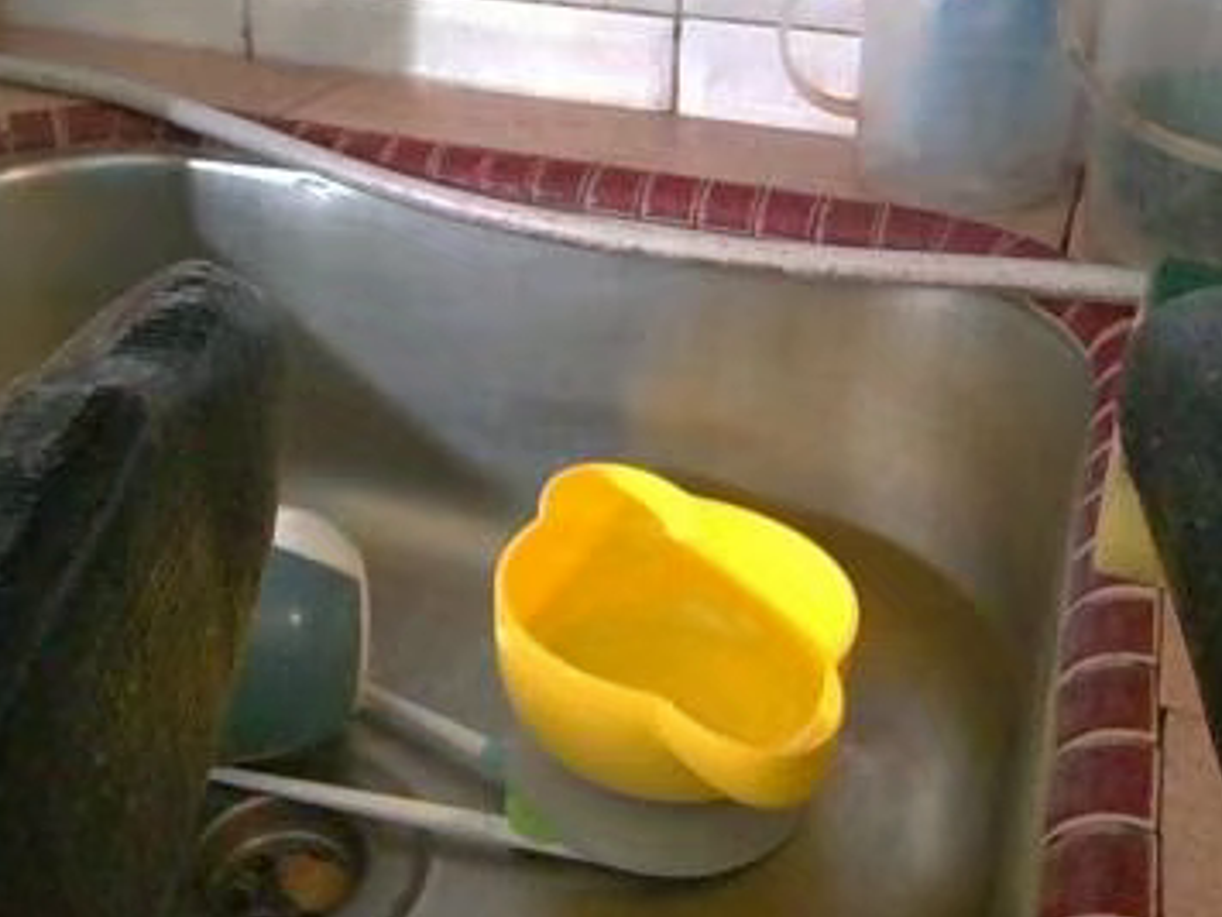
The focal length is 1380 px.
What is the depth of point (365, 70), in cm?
58.2
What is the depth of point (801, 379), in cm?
44.7
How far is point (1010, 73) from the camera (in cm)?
42.3
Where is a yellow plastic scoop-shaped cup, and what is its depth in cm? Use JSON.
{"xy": [671, 626], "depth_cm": 46.2}
